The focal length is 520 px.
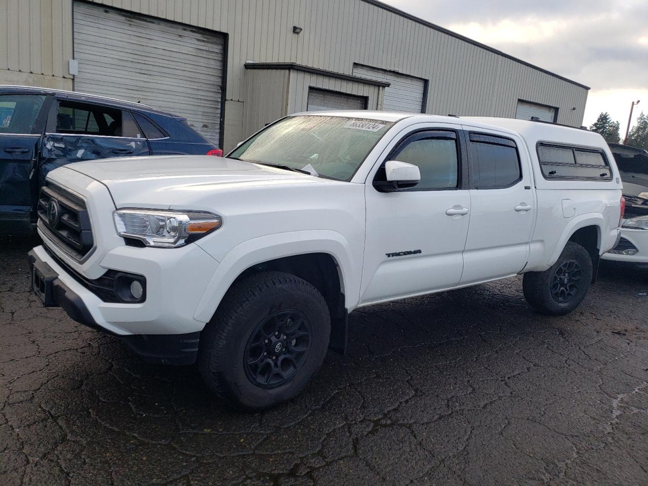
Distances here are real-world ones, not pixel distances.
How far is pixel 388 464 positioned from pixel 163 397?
1.40 meters

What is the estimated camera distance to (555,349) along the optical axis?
182 inches

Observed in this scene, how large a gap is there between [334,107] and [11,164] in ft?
28.2

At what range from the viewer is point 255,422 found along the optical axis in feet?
9.91

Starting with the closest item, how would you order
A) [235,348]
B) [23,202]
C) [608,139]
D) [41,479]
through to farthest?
1. [41,479]
2. [235,348]
3. [23,202]
4. [608,139]

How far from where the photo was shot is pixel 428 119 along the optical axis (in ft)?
13.1

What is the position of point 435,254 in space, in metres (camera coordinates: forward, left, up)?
(3.91, -0.83, -0.09)

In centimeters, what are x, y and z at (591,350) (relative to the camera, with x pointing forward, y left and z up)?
(466, -239, -96)

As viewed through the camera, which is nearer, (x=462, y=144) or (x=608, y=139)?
(x=462, y=144)

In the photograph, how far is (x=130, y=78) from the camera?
10945mm

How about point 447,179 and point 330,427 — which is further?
point 447,179

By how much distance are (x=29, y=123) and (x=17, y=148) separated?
39cm

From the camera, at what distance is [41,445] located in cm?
261

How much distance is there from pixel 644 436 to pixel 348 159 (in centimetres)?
257

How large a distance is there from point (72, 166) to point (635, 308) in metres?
6.14

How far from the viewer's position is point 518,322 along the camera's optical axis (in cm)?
529

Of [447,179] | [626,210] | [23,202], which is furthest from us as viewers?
[626,210]

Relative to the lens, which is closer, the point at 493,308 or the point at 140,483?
the point at 140,483

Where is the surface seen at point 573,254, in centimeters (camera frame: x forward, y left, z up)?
(529, -253, -12)

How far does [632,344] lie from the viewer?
16.1ft

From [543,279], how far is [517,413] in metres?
2.14

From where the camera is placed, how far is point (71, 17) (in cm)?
980

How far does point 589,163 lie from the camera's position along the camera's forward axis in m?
5.57
